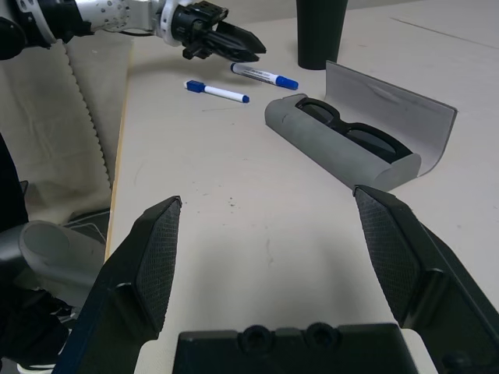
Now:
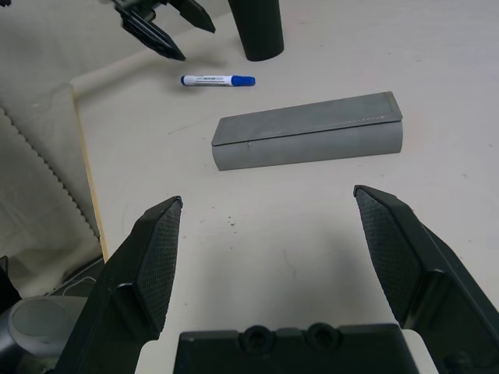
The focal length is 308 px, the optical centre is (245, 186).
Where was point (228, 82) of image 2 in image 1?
[273, 81]
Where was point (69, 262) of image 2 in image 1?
[79, 205]
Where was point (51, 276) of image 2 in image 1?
[59, 212]
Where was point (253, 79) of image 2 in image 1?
[296, 83]
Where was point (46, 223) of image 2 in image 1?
[71, 163]
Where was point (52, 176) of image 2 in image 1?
[89, 122]
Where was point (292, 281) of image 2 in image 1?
[268, 268]
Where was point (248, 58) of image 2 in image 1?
[299, 64]
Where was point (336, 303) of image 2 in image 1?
[300, 297]
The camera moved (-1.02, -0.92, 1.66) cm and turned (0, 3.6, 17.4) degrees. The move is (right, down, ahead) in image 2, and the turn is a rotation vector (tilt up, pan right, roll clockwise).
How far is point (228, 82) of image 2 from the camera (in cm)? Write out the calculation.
Same point in image 1: (273, 81)
Lens distortion: small
With the camera's turn undone = (273, 81) rotated by (0, -3.6, -17.4) degrees = (221, 80)
Parallax in x = 221 - 228 = -7 px, too small to triangulate
Estimated depth ≈ 38.7 cm
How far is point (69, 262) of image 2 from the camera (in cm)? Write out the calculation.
Same point in image 1: (79, 205)
Lens distortion: small
With the camera's turn undone = (79, 205) rotated by (0, -3.6, -17.4) degrees = (67, 259)
Parallax in y = 259 - 262 = -3 px, too small to triangulate
Estimated depth ≈ 108.9 cm
